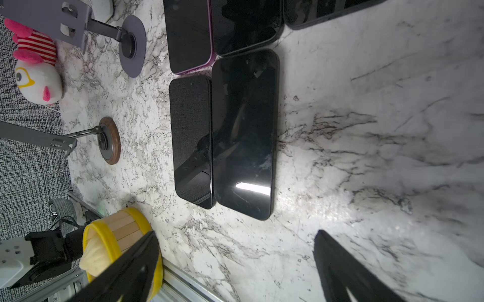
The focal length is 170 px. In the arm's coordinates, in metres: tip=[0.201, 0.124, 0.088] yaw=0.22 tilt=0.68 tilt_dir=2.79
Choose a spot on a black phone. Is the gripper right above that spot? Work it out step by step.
Black phone: pixel (247, 26)
Where the gripper would land: (280, 193)
Gap right in the picture ≈ -0.029 m
Gap up in the picture ≈ 0.141 m
Picture right, in the arm's axes = (cos(yaw), sin(yaw)) = (cos(0.22), sin(0.22)) = (0.976, 0.218)
Picture up, in the arm's axes = (-sin(yaw), cos(yaw)) = (-0.218, 0.976)
Move = gap right · picture right + gap up · picture up = -0.029 · (0.976, 0.218) + 0.141 · (-0.218, 0.976) = (-0.059, 0.131) m
New position = tip + move = (0.201, 0.124) + (-0.059, 0.131) = (0.142, 0.255) m
Length of the move = √((-0.059)² + 0.131²) = 0.144 m
Lined up (within 0.02 m)? 0.144 ≥ 0.02, so no
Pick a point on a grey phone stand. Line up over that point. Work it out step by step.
Grey phone stand: pixel (48, 16)
Where the gripper would land: (280, 193)
Gap right in the picture ≈ -0.264 m
Gap up in the picture ≈ 0.184 m
Picture right, in the arm's axes = (cos(yaw), sin(yaw)) = (cos(0.22), sin(0.22)) = (0.976, 0.218)
Picture up, in the arm's axes = (-sin(yaw), cos(yaw)) = (-0.218, 0.976)
Move = gap right · picture right + gap up · picture up = -0.264 · (0.976, 0.218) + 0.184 · (-0.218, 0.976) = (-0.298, 0.122) m
New position = tip + move = (0.201, 0.124) + (-0.298, 0.122) = (-0.097, 0.246) m
Length of the move = √((-0.298)² + 0.122²) = 0.322 m
Already lined up (within 0.02 m)? 0.322 ≥ 0.02, so no
